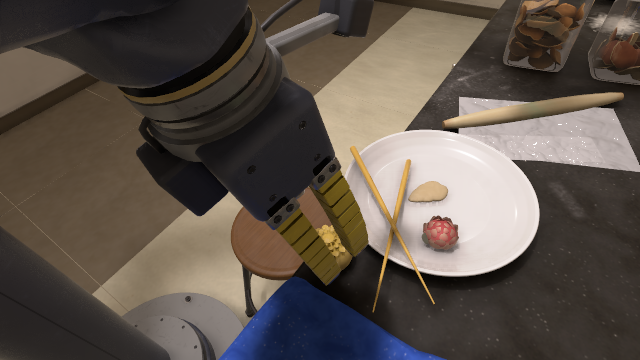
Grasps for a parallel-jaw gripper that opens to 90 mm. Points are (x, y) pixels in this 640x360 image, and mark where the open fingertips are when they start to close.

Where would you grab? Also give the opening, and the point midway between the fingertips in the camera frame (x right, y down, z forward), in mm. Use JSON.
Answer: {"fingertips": [[504, 104], [523, 133]], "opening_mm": 63, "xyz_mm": [263, -83, 468]}

